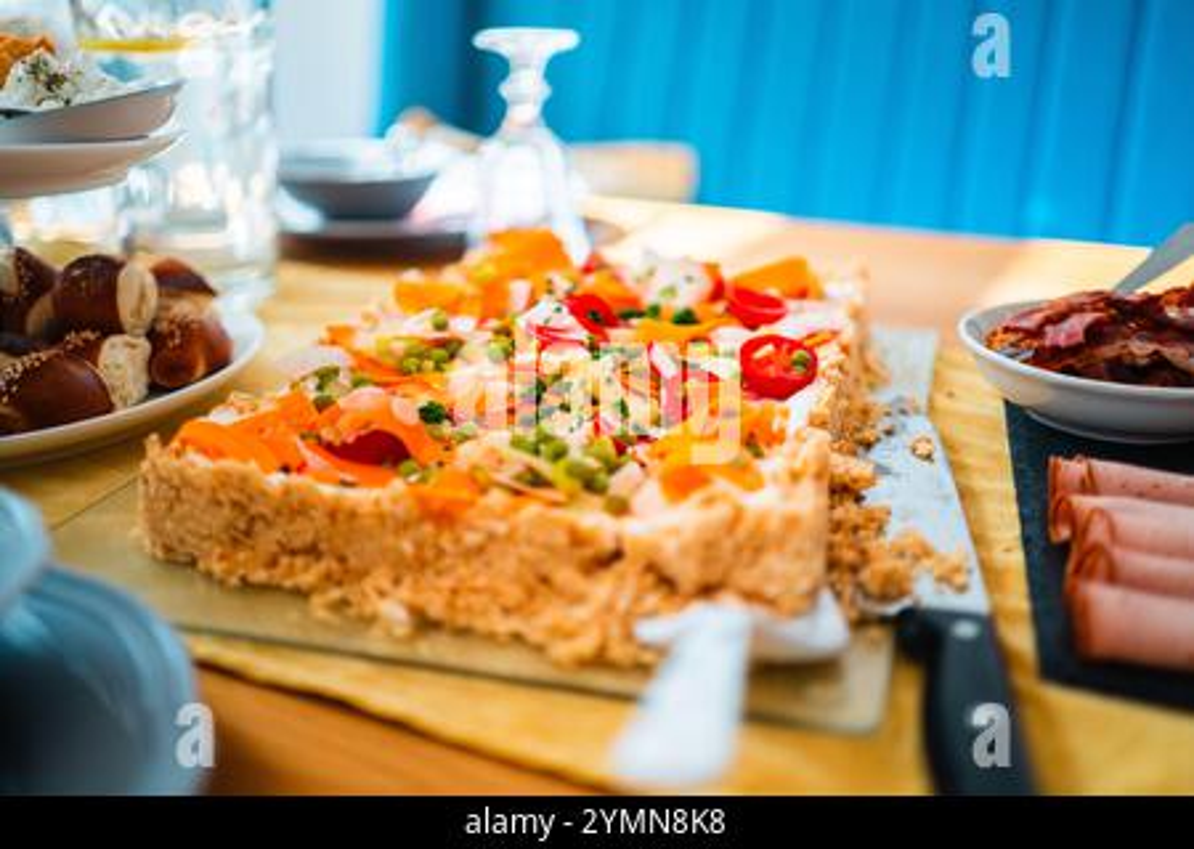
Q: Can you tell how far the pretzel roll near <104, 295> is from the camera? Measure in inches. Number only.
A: 32.5
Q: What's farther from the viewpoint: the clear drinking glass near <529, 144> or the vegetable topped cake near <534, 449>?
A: clear drinking glass
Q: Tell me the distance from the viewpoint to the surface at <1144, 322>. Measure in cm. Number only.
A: 83.3
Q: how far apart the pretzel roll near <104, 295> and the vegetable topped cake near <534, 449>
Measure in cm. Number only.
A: 23.0
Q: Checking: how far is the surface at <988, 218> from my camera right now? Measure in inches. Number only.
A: 61.2
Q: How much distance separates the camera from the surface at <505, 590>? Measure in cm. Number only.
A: 65.3
